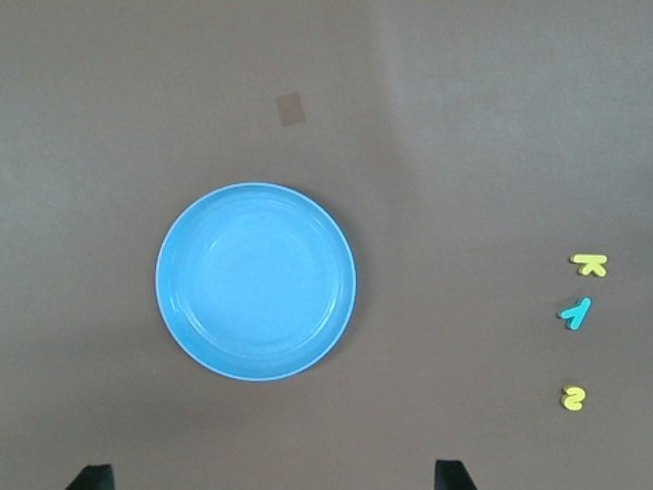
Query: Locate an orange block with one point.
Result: not visible
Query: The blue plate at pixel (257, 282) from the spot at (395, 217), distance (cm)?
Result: 15.5 centimetres
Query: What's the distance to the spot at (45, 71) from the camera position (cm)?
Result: 53.8 centimetres
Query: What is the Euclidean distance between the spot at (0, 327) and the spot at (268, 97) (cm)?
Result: 37.1 centimetres
